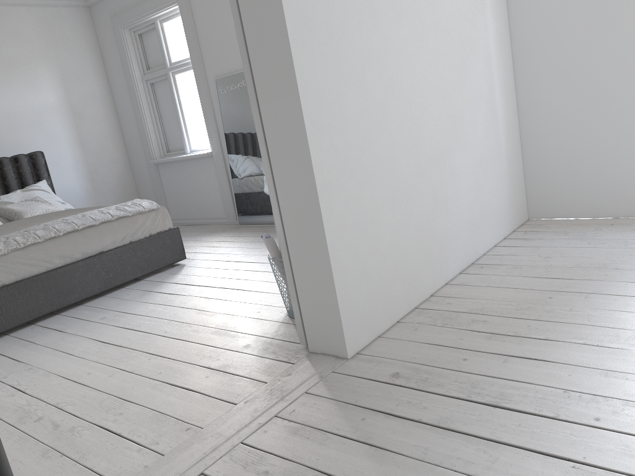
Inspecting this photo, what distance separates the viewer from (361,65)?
243 centimetres

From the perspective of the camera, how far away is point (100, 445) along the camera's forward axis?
80.9 inches

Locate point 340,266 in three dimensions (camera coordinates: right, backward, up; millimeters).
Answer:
(96, -2320, -130)

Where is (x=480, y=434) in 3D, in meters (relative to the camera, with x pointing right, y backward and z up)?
(0.50, -1.70, -0.62)

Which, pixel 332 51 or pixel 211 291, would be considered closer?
pixel 332 51

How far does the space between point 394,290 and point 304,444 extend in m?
1.01

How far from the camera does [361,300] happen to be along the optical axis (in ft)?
8.01

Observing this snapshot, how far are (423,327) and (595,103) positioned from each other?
6.83ft

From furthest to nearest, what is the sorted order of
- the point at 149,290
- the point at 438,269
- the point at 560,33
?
the point at 149,290
the point at 560,33
the point at 438,269

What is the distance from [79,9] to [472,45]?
522 cm

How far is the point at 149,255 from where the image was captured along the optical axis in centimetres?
441

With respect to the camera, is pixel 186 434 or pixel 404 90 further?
pixel 404 90

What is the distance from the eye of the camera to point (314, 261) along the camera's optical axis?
7.64 ft

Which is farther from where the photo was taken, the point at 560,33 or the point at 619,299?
the point at 560,33

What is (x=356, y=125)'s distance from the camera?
2403 millimetres

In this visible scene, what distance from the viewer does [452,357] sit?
221cm

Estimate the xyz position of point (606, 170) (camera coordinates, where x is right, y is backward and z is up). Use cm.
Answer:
(190, -362, 43)

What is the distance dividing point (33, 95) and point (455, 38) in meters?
5.01

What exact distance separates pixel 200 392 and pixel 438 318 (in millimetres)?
1137

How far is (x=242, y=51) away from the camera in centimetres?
225

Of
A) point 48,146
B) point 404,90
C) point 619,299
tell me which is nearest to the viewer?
point 619,299

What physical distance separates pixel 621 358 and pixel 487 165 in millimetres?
1742

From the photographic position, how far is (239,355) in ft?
8.59
